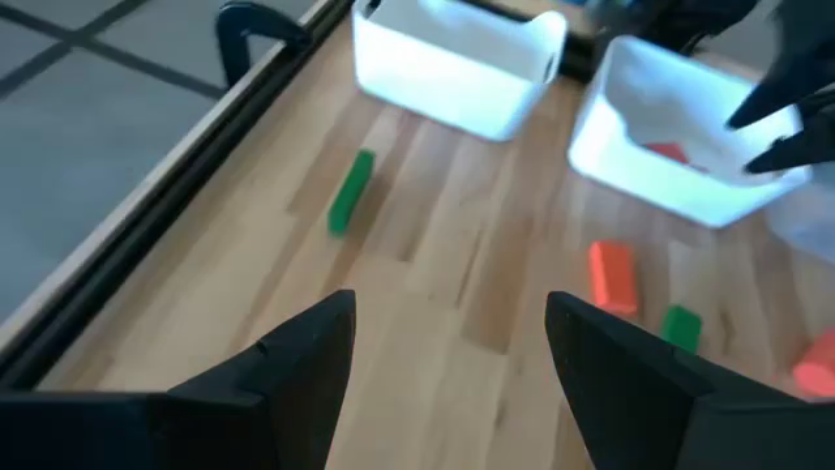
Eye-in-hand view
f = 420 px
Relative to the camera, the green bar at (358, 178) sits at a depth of 35.5cm.
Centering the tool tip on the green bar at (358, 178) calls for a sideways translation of 6.3cm to the left.
